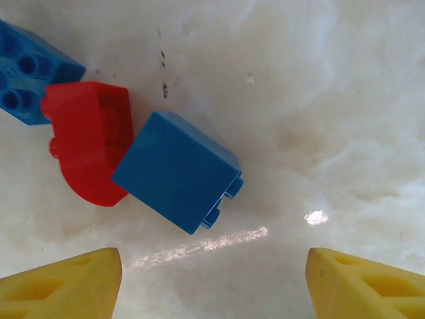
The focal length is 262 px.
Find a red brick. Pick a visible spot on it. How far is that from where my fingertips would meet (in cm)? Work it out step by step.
Where the fingertips would meet: pixel (214, 261), depth ≈ 9.3 cm
Red brick: pixel (89, 149), depth ≈ 9.8 cm
Forward = object depth - fingertip depth = 9.8 - 9.3 = 0.5 cm
Right of the fingertips ≈ -4.7 cm
Down from the fingertips ≈ -4.0 cm
Distance = √(forward² + right² + down²) = √(0.5² + (-4.7)² + (-4.0)²) = 6.2 cm
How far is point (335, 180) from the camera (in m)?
0.125
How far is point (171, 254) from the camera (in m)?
0.138
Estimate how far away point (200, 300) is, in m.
0.142
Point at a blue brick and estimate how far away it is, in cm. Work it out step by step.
Location: (176, 169)
Edge pixels: (135, 140), (221, 201)
Size in the image = √((221 - 135)² + (201 - 140)²) = 105 px
Actual size ≈ 3.9 cm
Distance = focal length · actual size / size in the image = 262 · 3.9 / 105 = 9.7 cm
